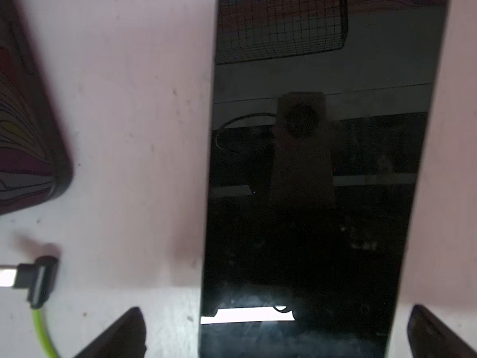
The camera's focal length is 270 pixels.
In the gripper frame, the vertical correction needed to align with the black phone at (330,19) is 8.9 centimetres up.
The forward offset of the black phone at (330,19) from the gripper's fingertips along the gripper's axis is 4.1 centimetres.
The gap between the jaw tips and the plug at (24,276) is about 10.3 centimetres.
